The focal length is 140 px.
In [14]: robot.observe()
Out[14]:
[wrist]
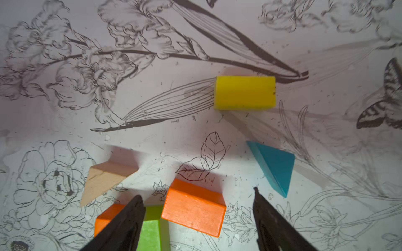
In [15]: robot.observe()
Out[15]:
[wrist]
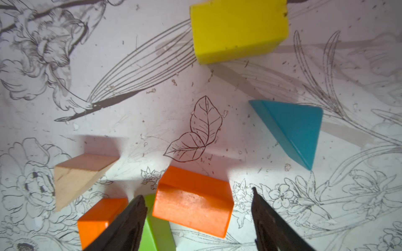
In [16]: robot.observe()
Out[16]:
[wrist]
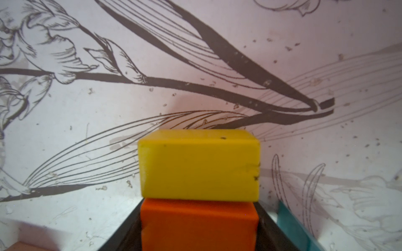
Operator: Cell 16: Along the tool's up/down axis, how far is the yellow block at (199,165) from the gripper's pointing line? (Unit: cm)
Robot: 3.9 cm up
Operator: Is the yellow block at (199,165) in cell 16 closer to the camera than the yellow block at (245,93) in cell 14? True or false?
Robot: true
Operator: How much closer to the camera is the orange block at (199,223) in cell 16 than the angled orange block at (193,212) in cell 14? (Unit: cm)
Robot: 6.9 cm
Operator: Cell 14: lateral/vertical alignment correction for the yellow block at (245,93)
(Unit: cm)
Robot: 4.9 cm right; 4.9 cm up
